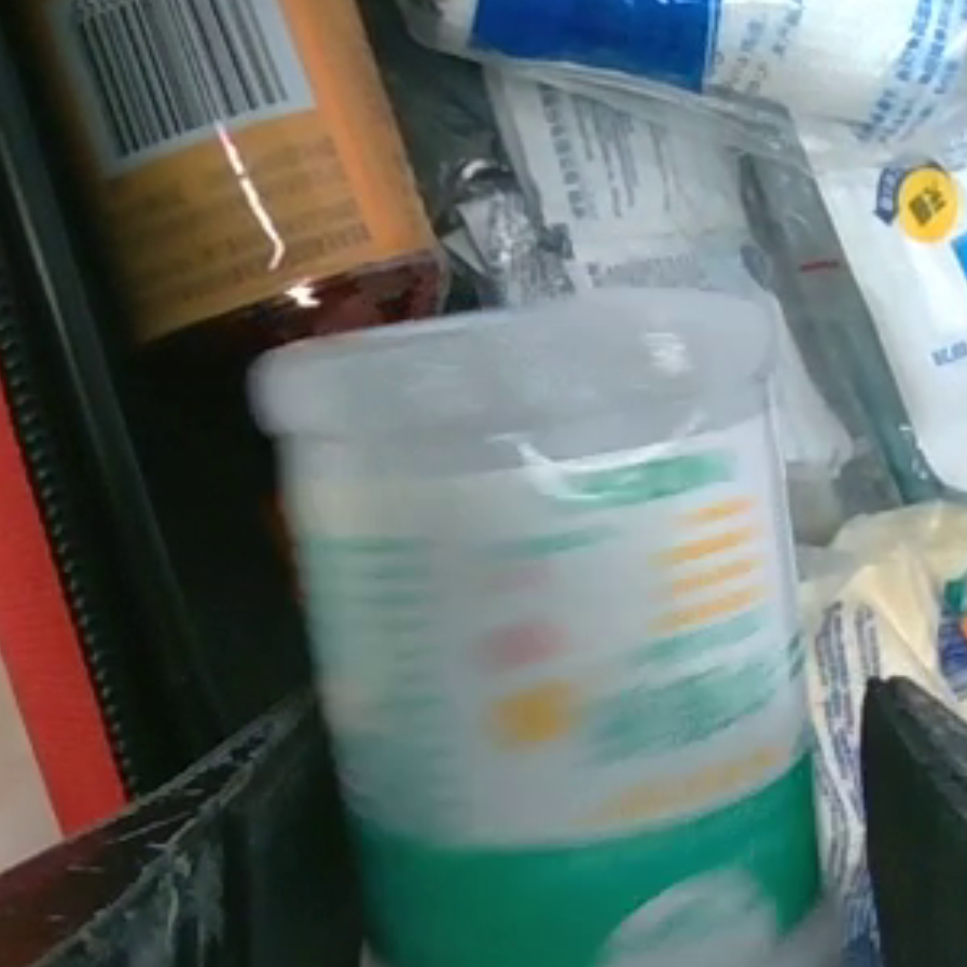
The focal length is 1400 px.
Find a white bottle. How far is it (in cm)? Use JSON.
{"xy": [538, 509], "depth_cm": 10.5}
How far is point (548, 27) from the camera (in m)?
0.207
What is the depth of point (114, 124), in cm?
17.1
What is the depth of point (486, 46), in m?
0.209
